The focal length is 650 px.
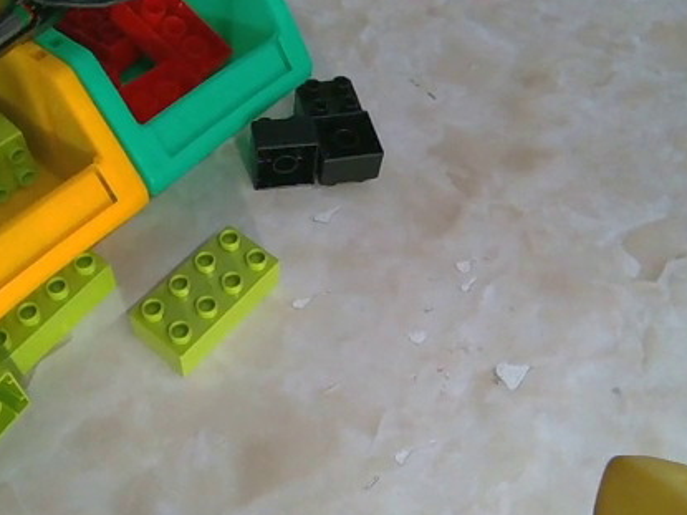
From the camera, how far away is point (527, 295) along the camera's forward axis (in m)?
0.32

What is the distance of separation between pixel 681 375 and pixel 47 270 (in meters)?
0.28

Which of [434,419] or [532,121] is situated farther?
[532,121]

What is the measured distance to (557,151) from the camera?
0.38m

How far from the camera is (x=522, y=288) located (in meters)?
0.32

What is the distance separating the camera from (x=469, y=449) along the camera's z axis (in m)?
0.27

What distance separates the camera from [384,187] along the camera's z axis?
13.72 inches

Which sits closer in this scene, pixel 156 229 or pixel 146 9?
pixel 156 229

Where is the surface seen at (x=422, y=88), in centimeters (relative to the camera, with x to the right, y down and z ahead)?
(4.7, -10.1, 39.7)

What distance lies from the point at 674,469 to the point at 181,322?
8.20 inches

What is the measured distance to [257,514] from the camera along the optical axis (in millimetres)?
247

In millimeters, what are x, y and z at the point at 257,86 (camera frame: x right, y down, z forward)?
(-44, -87, 331)

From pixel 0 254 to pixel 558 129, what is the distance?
30.4cm

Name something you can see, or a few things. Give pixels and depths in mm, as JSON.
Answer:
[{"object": "table", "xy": [543, 260], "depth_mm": 332}]

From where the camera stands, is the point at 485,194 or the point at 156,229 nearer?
the point at 156,229

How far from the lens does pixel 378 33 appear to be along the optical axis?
0.42m

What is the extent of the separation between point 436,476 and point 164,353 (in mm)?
122

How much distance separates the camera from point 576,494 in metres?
0.27
